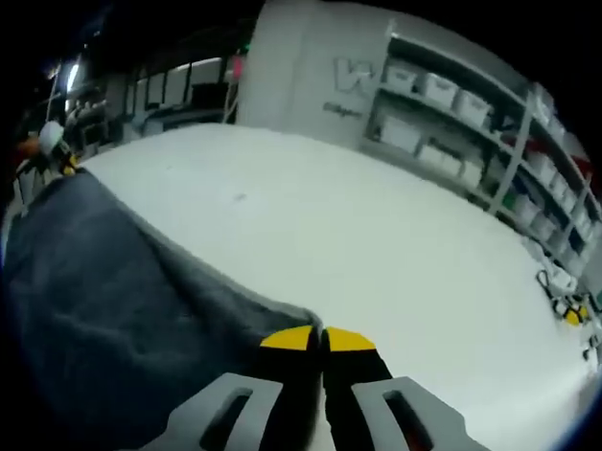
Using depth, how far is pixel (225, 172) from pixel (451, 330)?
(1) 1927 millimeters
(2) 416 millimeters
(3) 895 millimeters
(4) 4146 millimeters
2
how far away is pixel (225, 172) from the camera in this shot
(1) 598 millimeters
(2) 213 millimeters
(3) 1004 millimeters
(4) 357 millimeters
4
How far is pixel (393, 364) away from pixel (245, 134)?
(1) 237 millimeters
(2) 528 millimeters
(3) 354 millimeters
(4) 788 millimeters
4
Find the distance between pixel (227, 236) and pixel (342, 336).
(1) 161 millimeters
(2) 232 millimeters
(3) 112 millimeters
1
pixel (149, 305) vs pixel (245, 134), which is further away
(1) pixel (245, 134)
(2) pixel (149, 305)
1
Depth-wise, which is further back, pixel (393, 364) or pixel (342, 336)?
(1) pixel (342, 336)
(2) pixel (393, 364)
2
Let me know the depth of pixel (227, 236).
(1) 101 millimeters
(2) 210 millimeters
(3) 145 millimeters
2
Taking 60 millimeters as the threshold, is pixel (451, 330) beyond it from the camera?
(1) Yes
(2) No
1
